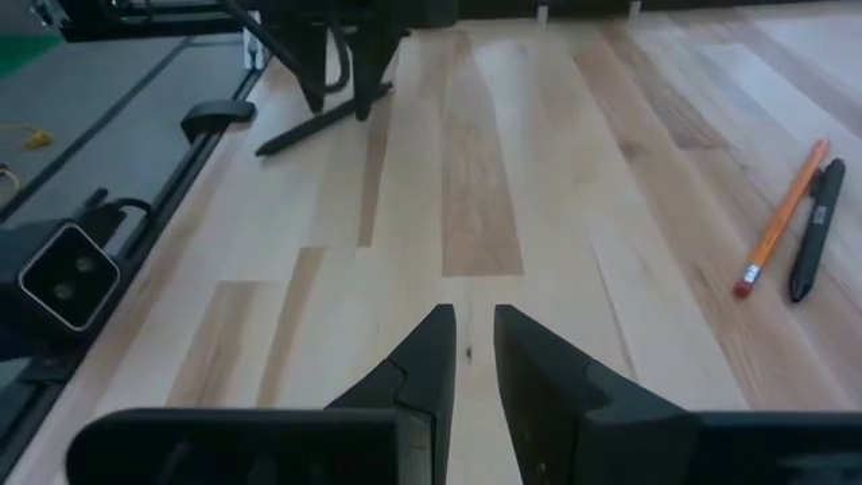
Quick check: fingertips to the red eraser, along the approach axis, how far?
A: 7.1 inches
B: 11.6 inches
C: 4.3 inches
C
If the hand keeps moving straight where it points, how far until the fingertips are level with the orange pencil?
A: 8.3 inches
B: 5.2 inches
C: 3.3 inches
B
is the orange pencil more right than the gripper fingers
A: No
B: Yes
B
What is the fingertip distance to the black pen?
A: 87.1 inches
B: 11.8 inches
C: 44.7 inches
D: 22.9 inches
B
